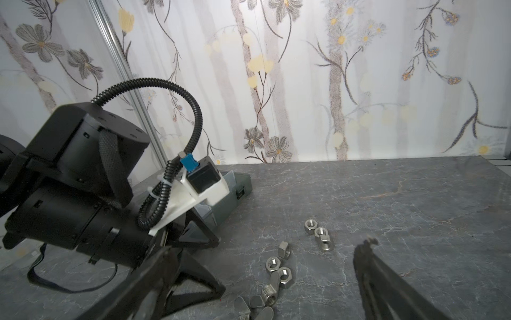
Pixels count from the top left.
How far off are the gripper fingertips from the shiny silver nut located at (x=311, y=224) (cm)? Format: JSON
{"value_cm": 29.7}
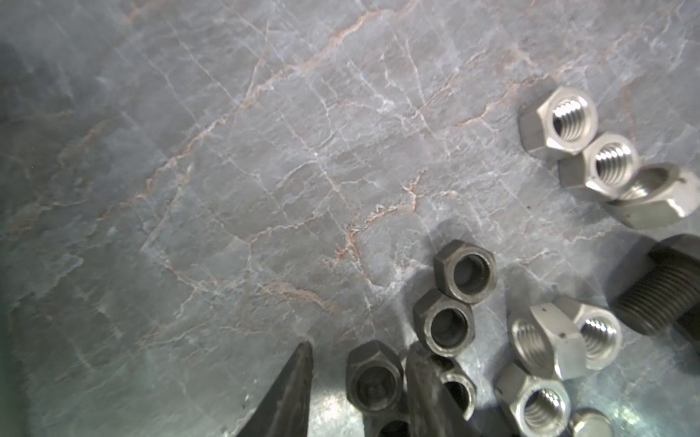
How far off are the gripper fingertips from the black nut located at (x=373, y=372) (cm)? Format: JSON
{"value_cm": 0.9}
